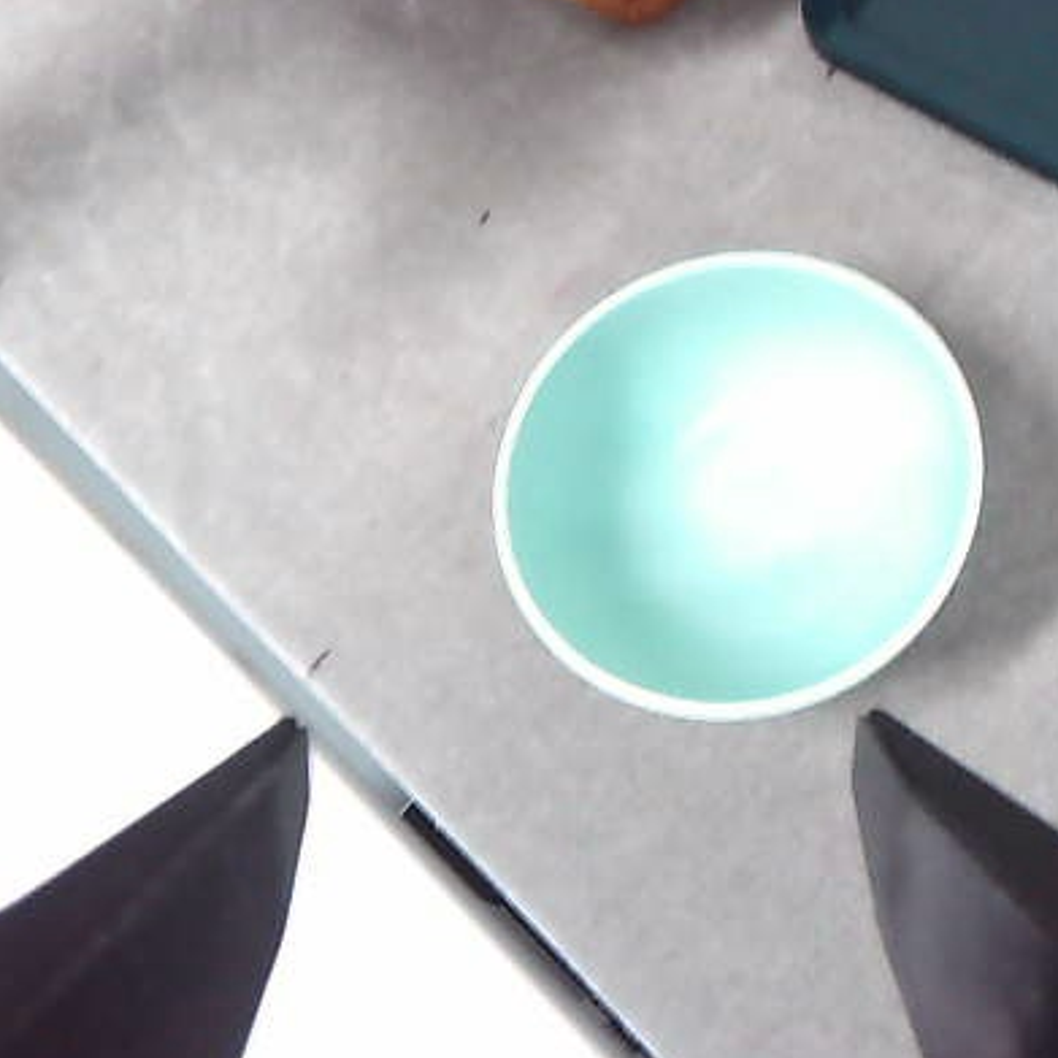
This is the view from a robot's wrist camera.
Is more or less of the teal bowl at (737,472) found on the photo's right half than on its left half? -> more
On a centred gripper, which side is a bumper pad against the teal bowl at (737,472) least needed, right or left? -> left
